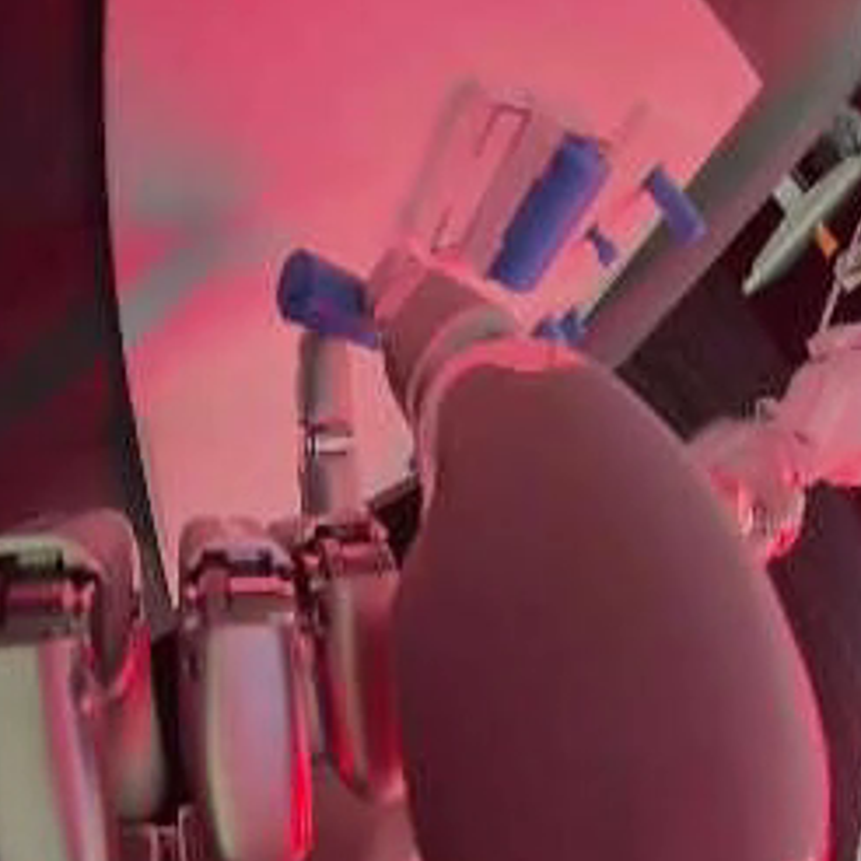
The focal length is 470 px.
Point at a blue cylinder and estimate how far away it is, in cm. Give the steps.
Location: (561, 194)
Edge pixels: (508, 284), (594, 140)
Size in the image = √((594 − 508)² + (284 − 140)²) = 168 px
Actual size ≈ 6.3 cm
Distance from the camera = focal length × actual size / size in the image = 470 × 6.3 / 168 = 17.6 cm
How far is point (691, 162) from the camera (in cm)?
28.3
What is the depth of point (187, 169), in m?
0.105
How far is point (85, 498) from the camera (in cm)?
17.3
